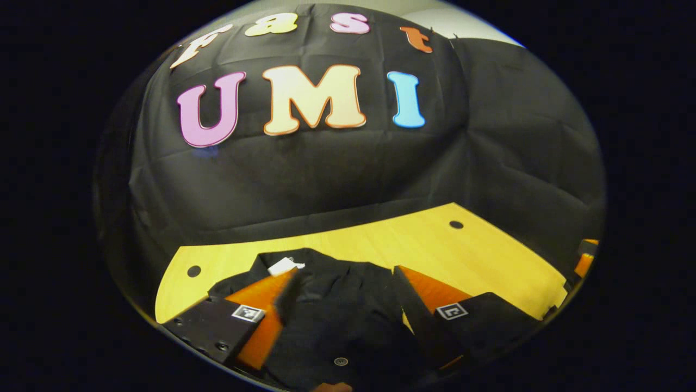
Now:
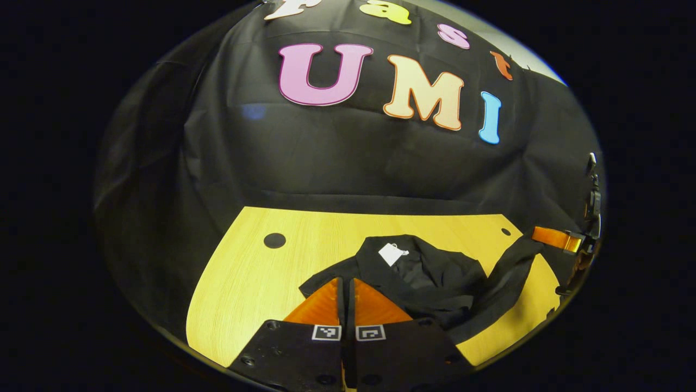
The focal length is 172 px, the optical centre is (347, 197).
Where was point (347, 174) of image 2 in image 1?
[257, 202]
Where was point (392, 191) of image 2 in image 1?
[309, 209]
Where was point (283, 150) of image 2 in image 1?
[200, 191]
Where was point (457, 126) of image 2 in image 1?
[359, 121]
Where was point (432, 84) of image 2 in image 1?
[316, 84]
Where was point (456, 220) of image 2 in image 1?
[382, 227]
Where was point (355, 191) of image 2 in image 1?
[272, 217]
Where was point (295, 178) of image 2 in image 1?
[218, 215]
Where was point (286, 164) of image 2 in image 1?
[207, 203]
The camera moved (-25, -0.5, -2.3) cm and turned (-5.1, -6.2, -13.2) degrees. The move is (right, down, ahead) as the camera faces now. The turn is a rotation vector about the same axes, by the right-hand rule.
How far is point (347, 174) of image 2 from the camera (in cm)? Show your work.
Match in image 1: (257, 202)
Lens distortion: too large to triangulate
Estimated depth ≈ 60.6 cm
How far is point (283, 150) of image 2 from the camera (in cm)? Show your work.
Match in image 1: (200, 191)
Lens distortion: too large to triangulate
Estimated depth ≈ 54.1 cm
